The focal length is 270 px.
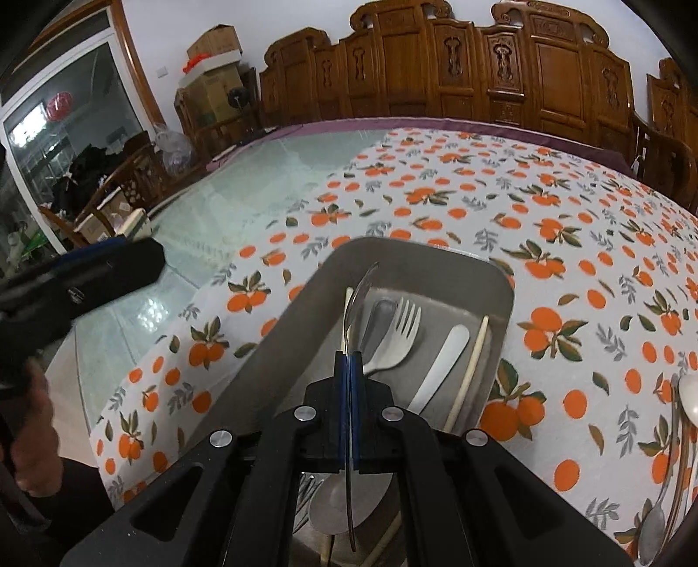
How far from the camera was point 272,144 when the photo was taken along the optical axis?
0.719 metres

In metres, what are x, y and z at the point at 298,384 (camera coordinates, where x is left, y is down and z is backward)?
(0.035, 0.064, -0.182)

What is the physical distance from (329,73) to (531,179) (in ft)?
4.471

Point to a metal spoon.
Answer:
[360,297]

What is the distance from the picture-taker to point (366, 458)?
0.064 metres

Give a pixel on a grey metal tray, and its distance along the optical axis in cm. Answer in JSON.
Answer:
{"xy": [458, 266], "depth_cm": 16.2}

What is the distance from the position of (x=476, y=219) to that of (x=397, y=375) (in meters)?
0.193

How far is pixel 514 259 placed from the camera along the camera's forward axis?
211 millimetres

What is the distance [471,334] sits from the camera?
0.174m

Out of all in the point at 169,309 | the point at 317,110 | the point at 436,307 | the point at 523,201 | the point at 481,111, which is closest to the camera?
the point at 436,307

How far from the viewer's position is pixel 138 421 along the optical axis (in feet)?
0.598

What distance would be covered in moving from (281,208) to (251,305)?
19.2 centimetres

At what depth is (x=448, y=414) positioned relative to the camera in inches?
5.69

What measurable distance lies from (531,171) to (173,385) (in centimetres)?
53.4

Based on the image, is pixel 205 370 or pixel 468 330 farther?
pixel 205 370

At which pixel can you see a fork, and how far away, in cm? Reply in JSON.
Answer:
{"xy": [399, 332], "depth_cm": 17.6}

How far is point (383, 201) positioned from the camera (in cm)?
32.0

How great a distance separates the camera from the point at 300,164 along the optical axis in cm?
50.5

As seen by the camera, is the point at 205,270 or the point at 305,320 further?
the point at 205,270

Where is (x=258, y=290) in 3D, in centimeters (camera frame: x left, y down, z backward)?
(9.0, -0.4, -26.2)

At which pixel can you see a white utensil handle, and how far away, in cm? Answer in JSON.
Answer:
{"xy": [443, 362], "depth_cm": 16.1}
